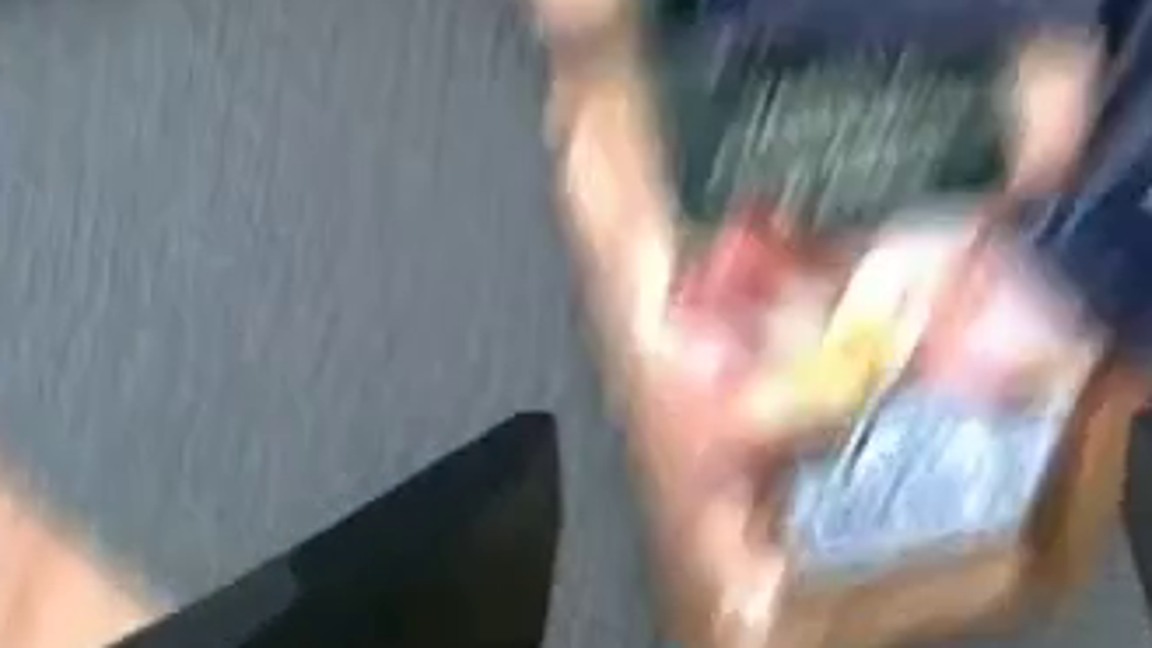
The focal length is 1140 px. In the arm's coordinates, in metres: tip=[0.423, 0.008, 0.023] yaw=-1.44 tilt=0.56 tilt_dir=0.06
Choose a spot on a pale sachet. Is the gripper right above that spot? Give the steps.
Pale sachet: at (884, 457)
Where the gripper would land: (832, 476)
Offset right in the picture ≈ 0.006 m
Offset up in the picture ≈ 0.002 m
Picture right, in the arm's axes = (cos(yaw), sin(yaw)) = (cos(-1.44), sin(-1.44)) = (0.130, -0.991)
Picture up, in the arm's axes = (-sin(yaw), cos(yaw)) = (0.991, 0.130)
Move = offset right × picture right + offset up × picture up = 0.006 × (0.130, -0.991) + 0.002 × (0.991, 0.130) = (0.003, -0.006) m
Goal = tip + move = (0.423, 0.008) + (0.003, -0.006) = (0.426, 0.002) m
Distance to move = √(0.003² + (-0.006)²) = 0.007 m
Lined up (within 0.02 m)? 0.007 < 0.02, so yes
